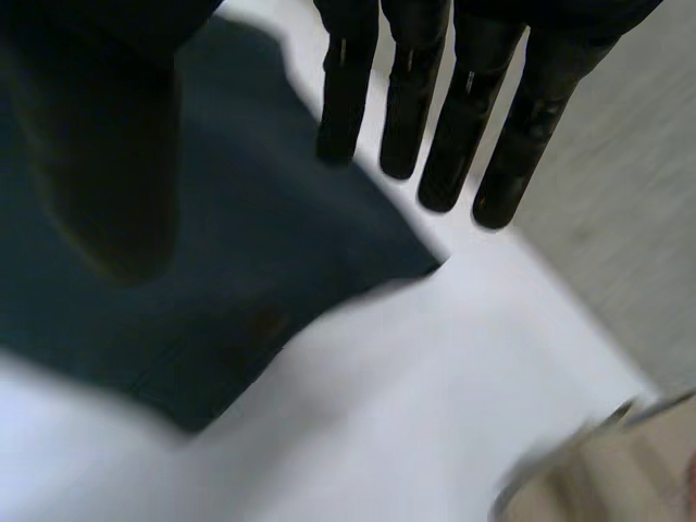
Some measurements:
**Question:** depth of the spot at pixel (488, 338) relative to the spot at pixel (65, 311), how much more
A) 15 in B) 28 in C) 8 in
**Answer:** C

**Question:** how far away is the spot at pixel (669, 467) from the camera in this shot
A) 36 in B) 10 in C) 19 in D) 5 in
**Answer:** B

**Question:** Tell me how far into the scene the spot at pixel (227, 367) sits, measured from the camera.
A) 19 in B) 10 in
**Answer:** B

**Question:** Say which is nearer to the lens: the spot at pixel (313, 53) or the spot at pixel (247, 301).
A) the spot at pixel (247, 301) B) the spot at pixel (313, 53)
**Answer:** A

